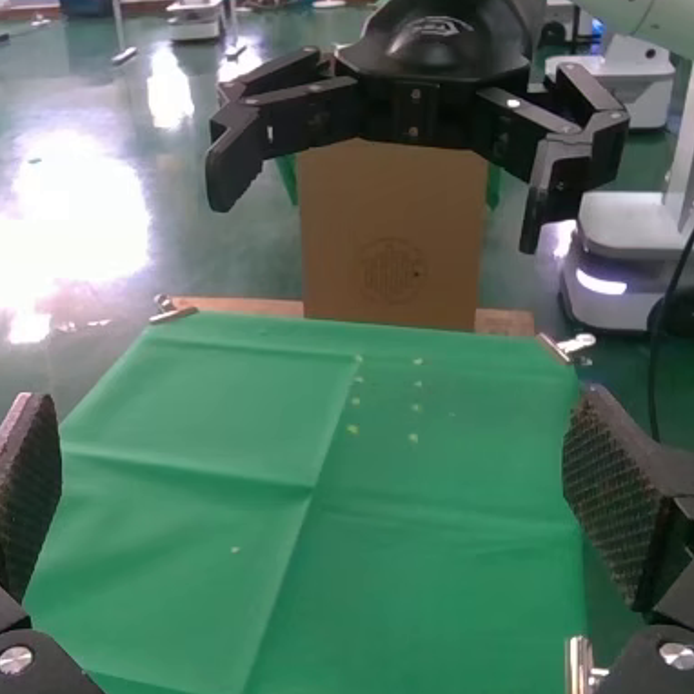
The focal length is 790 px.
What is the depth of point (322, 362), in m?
1.033
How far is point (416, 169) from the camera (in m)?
1.623
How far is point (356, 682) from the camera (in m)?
0.634
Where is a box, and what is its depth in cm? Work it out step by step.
Location: (395, 197)
Edge pixels: (302, 226), (483, 241)
Size in the image = √((483 − 302)² + (241 − 226)²) = 182 px
Actual size ≈ 38.9 cm
Depth = focal length × actual size ÷ size in the image = 790 × 38.9 ÷ 182 = 168.9 cm
